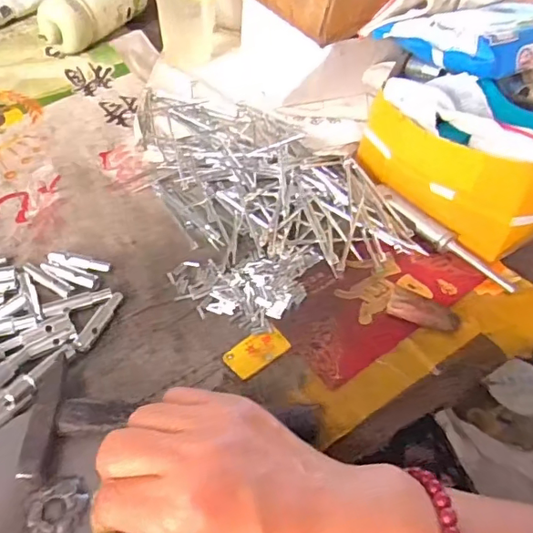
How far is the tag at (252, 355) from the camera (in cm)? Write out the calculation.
Edge pixels: (231, 370), (281, 333)
Real size across the view ≈ 4.4 cm
Size in pixels = sqrt((281 - 231)^2 + (370 - 333)^2) = 62 px
Focal length ≈ 520 px
Distance = focal length * real size / size in pixels = 520 * 4.4 / 62 = 36.9 cm
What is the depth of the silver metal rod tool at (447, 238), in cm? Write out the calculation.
Edge pixels: (374, 189), (516, 289)
Real size across the view ≈ 14.2 cm
Size in pixels = sqrt((516 - 374)^2 + (289 - 189)^2) = 174 px
Distance = focal length * real size / size in pixels = 520 * 14.2 / 174 = 42.4 cm
